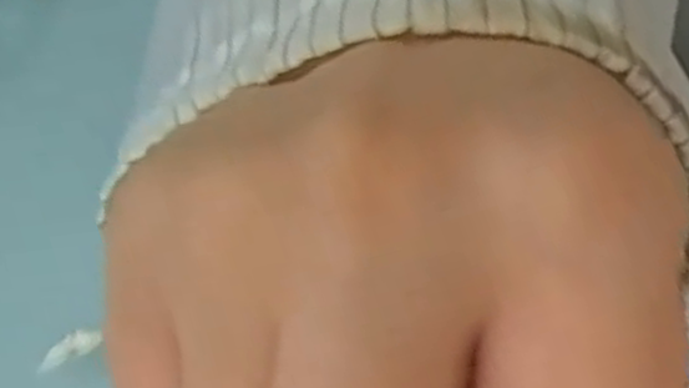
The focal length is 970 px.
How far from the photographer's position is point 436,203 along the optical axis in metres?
0.103

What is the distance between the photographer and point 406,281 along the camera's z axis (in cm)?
10.2

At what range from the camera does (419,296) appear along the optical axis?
0.333ft

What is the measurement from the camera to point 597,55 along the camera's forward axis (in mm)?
138

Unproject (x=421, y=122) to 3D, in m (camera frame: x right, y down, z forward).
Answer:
(0.008, -0.008, 0.108)

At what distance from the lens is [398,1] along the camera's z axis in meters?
0.143

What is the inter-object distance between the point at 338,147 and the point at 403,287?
1.7cm

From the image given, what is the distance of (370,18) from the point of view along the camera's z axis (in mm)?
142

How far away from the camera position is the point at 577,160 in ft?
0.341

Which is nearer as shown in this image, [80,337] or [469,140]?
[469,140]

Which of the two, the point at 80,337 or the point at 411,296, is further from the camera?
the point at 80,337

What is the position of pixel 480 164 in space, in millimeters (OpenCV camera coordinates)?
(14, -3, 105)

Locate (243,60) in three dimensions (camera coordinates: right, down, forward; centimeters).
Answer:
(-1.6, -2.1, 15.5)

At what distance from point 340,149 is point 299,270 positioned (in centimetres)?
1.4

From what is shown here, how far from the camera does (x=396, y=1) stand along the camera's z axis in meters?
0.143

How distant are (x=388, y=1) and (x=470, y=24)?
0.044 feet

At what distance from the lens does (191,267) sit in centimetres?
11.4
